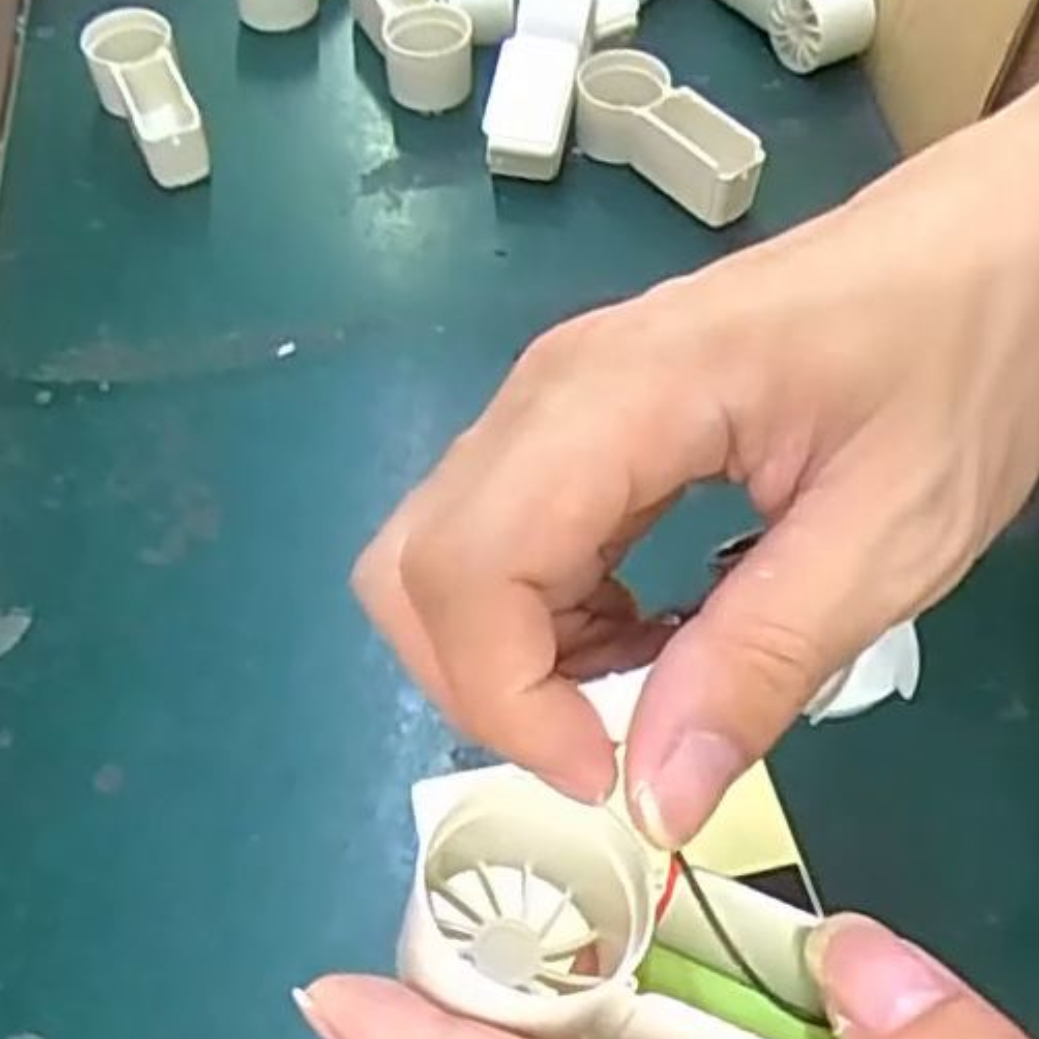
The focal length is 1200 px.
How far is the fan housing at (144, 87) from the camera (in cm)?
53.1
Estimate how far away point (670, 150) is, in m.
0.490
